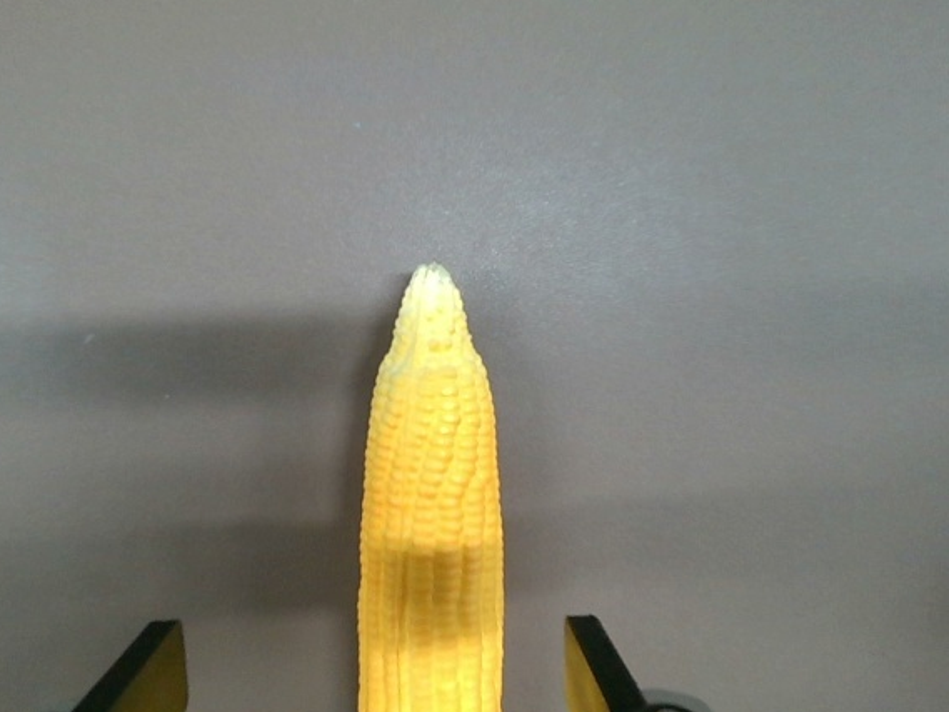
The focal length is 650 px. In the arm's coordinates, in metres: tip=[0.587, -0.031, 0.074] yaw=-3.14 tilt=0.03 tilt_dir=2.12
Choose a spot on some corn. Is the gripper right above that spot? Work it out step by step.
Corn: at (432, 522)
Going straight down, the gripper lands at: (380, 583)
Gap right in the image ≈ 0.015 m
Gap up in the image ≈ 0.019 m
Image right, in the arm's axes = (cos(yaw), sin(yaw)) = (cos(-3.14), sin(-3.14)) = (-1.000, -0.002)
Image up, in the arm's axes = (-sin(yaw), cos(yaw)) = (0.002, -1.000)
Move = gap right × image right + gap up × image up = 0.015 × (-1.000, -0.002) + 0.019 × (0.002, -1.000) = (-0.015, -0.019) m
Goal = tip + move = (0.587, -0.031) + (-0.015, -0.019) = (0.572, -0.050) m
Length of the move = √((-0.015)² + (-0.019)²) = 0.024 m
Lined up (within 0.02 m)? 0.024 ≥ 0.02, so no
